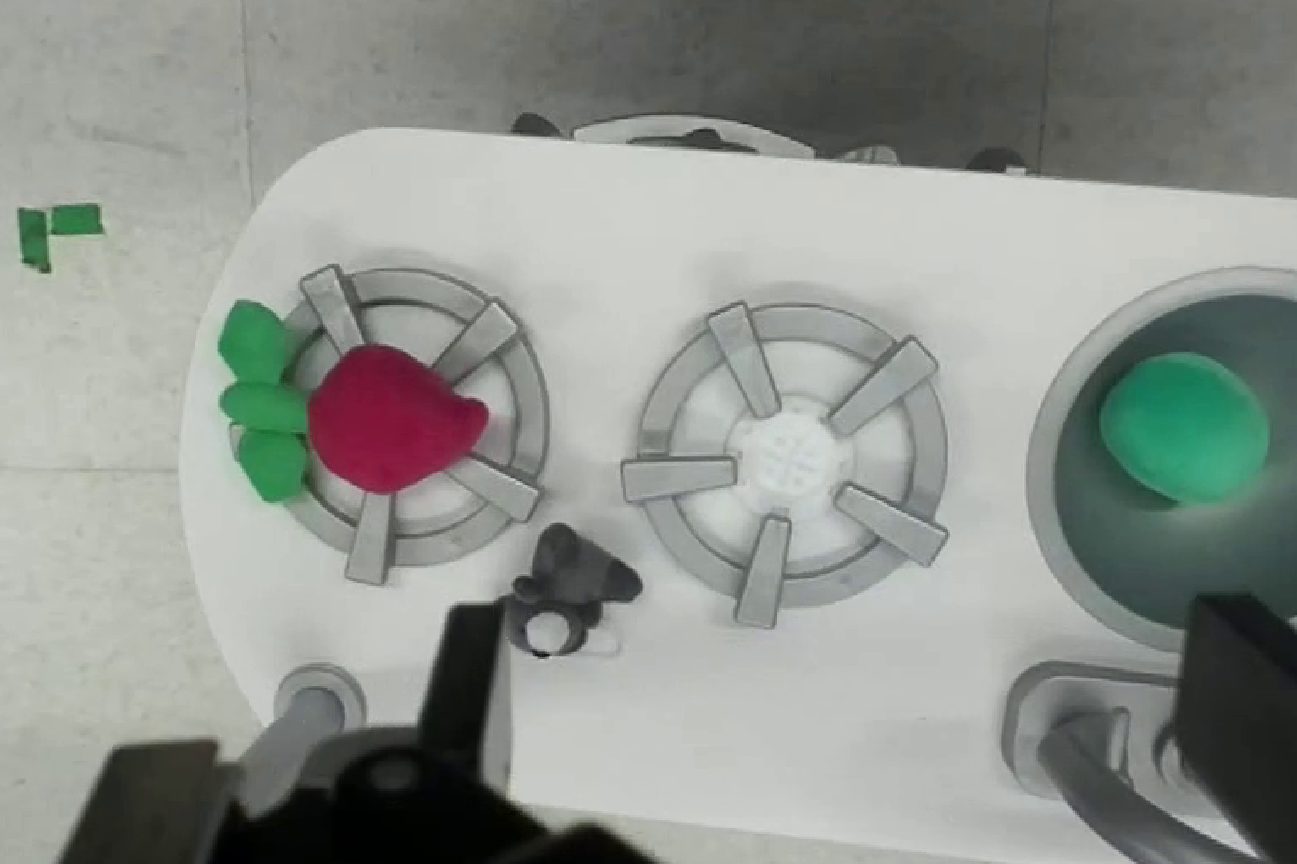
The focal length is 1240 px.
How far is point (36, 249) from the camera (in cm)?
108.6
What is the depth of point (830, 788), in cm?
58.8
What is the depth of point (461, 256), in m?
0.567
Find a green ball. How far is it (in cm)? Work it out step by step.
Position in the image: (1181, 420)
Edge pixels: (1129, 371), (1245, 487)
Size in the image = sqrt((1245 - 1129)^2 + (487 - 371)^2) = 164 px
Physical size: about 7.0 cm
Distance = focal length * physical size / size in the image = 1240 * 7.0 / 164 = 52.9 cm
